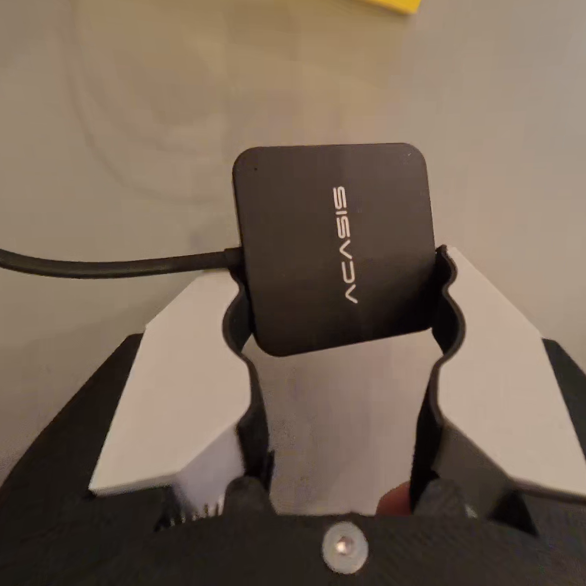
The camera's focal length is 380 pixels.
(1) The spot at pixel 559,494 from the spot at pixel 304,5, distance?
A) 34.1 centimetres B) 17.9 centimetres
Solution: A
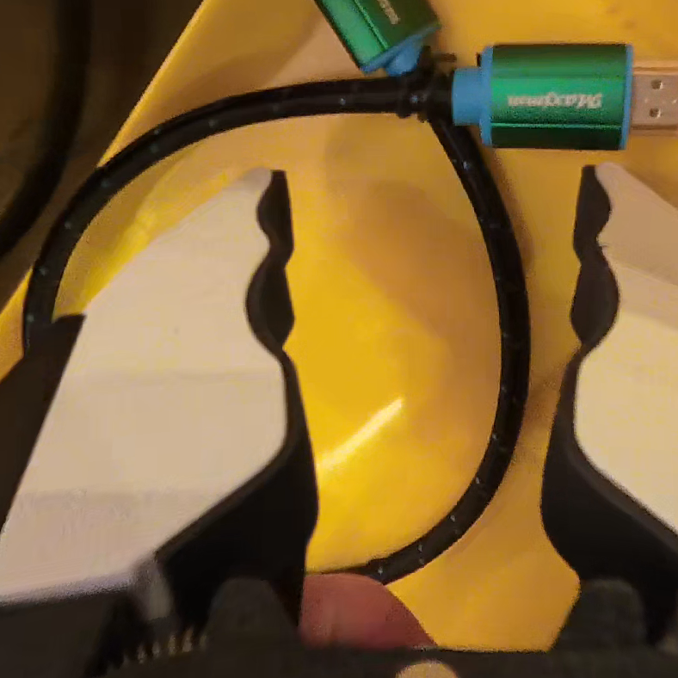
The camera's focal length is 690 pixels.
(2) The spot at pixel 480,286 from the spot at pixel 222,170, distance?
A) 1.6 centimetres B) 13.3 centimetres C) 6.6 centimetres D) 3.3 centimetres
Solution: C
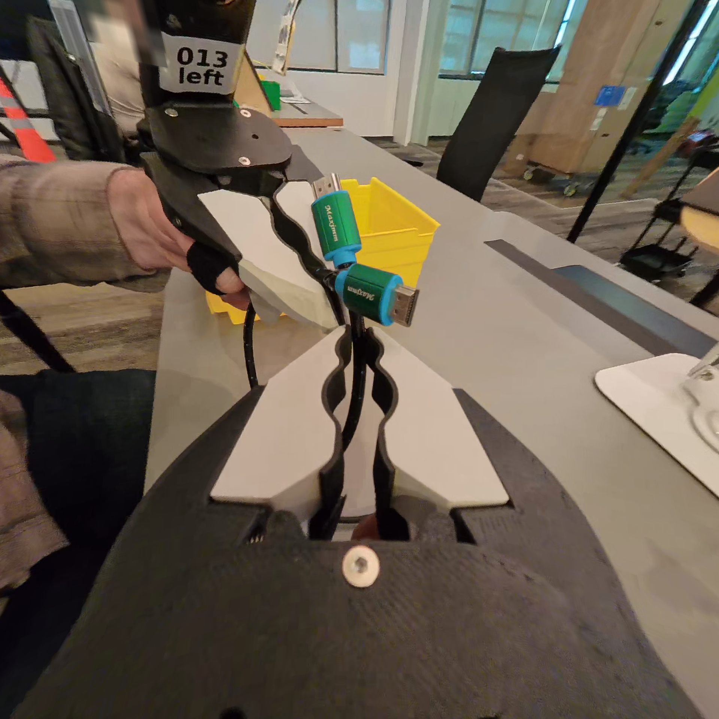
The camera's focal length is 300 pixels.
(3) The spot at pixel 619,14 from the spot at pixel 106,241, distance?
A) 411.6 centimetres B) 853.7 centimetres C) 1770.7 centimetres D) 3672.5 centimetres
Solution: A
